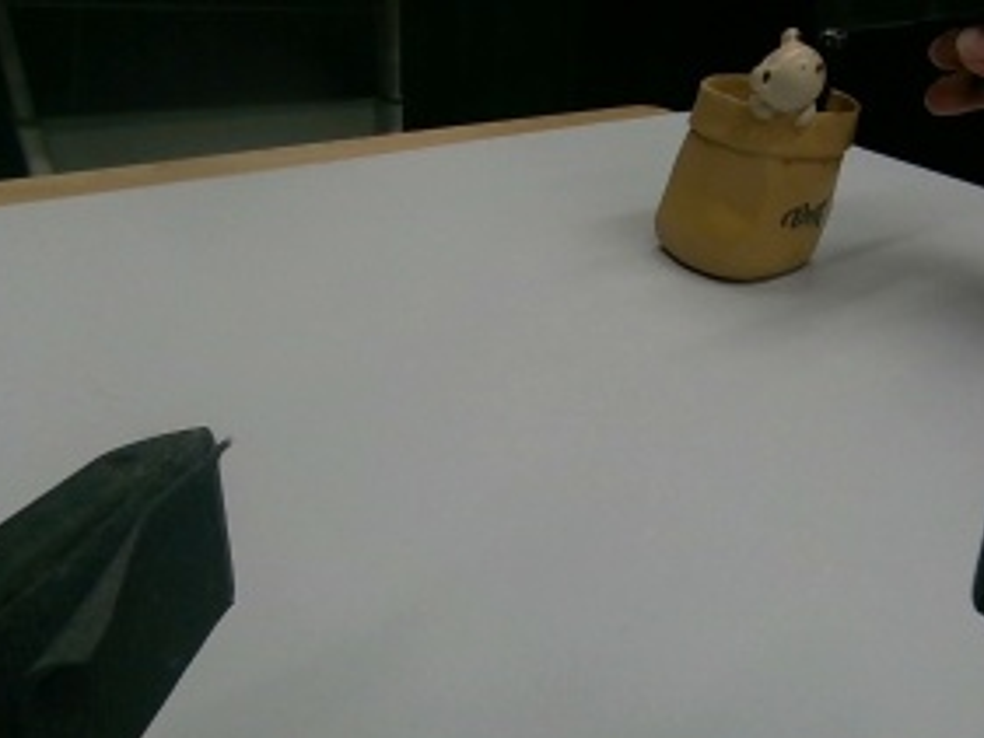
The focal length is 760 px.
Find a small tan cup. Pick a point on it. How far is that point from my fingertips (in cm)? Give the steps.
Where the fingertips would meet: pixel (591, 471), depth: about 11.4 cm
Small tan cup: pixel (751, 190), depth: about 33.5 cm
Ahead = object depth - fingertip depth = 33.5 - 11.4 = 22.1 cm
Right of the fingertips: about 9.0 cm
Down from the fingertips: about -10.9 cm
Total distance = sqrt(ahead^2 + right^2 + down^2) = sqrt(22.1^2 + 9.0^2 + (-10.9)^2) = 26.2 cm
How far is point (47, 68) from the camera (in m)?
1.413
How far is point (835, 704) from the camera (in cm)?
17.6
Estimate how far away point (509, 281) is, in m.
0.343
